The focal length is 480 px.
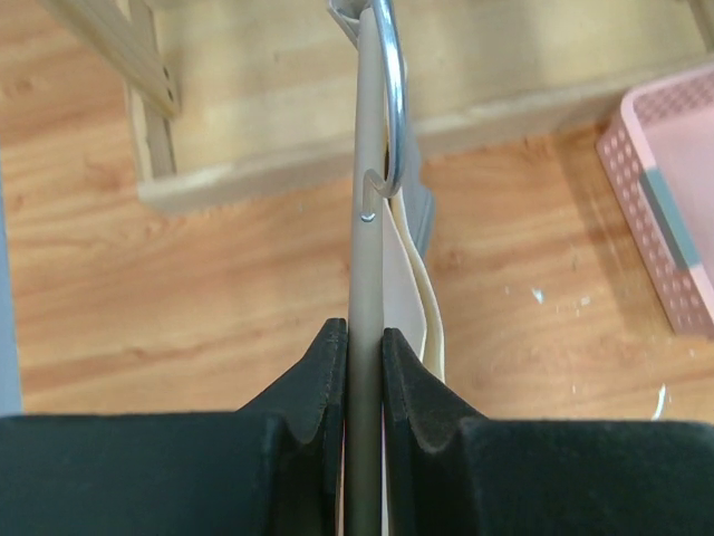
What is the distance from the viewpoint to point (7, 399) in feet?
1.48

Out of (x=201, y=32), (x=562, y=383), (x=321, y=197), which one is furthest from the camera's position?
(x=201, y=32)

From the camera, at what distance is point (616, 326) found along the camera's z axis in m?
0.42

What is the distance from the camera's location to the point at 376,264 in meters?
0.15

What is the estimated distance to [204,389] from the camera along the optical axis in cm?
43.3

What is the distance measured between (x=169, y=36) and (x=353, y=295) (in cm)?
46.9

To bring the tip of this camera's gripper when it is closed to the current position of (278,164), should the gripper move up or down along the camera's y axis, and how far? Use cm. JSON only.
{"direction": "up", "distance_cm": 10.8}

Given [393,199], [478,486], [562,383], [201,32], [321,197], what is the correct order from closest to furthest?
1. [478,486]
2. [393,199]
3. [562,383]
4. [321,197]
5. [201,32]

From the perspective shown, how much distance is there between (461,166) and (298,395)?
398mm

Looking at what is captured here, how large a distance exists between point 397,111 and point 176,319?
14.05 inches

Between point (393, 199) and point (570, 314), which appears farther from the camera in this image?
point (570, 314)

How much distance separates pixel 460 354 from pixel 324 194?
0.19 meters

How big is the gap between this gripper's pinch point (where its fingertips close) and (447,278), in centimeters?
29.7

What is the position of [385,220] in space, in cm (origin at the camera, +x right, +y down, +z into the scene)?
(0.9, -1.5, 15.6)

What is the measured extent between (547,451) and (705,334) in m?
0.42

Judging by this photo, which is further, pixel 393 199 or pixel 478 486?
pixel 393 199

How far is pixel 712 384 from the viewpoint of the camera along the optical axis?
15.80 inches

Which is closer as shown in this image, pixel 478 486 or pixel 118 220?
pixel 478 486

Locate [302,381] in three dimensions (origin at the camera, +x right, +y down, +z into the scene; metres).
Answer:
(-0.011, 0.023, 0.097)

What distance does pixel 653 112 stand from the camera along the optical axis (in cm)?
40.8

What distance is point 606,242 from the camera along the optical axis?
0.43 m

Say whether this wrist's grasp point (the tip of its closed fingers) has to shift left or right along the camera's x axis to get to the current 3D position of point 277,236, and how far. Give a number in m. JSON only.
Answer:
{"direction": "left", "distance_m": 0.079}

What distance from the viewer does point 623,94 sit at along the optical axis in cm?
40.7

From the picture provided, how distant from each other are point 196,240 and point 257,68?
0.593ft

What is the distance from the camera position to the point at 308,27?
0.48 meters

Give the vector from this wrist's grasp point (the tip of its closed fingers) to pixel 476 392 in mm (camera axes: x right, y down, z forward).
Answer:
(100, 88, 266)

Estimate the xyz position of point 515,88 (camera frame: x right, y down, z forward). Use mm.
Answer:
(153, -172, 458)
